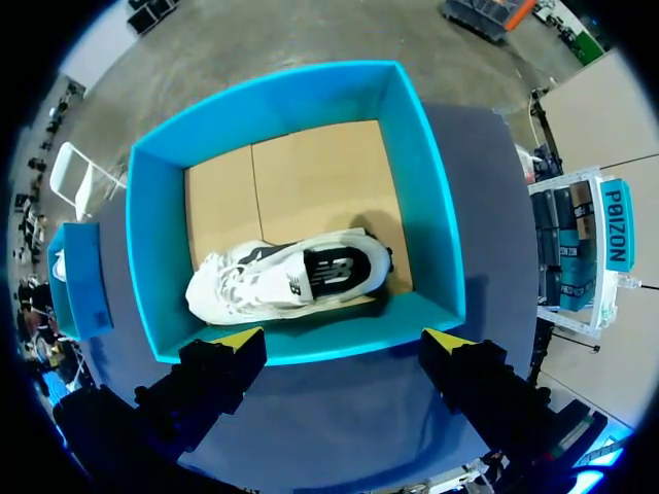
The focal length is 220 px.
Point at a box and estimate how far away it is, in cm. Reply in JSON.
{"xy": [314, 98], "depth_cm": 22.8}
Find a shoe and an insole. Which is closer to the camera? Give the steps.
Shoe: at (262, 282), depth ≈ 22.8 cm
Insole: at (335, 270), depth ≈ 27.2 cm
Compare the depths: 22.8 < 27.2
Closer to the camera: shoe
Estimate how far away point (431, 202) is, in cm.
20.9
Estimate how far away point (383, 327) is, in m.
0.213
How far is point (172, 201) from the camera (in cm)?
26.7
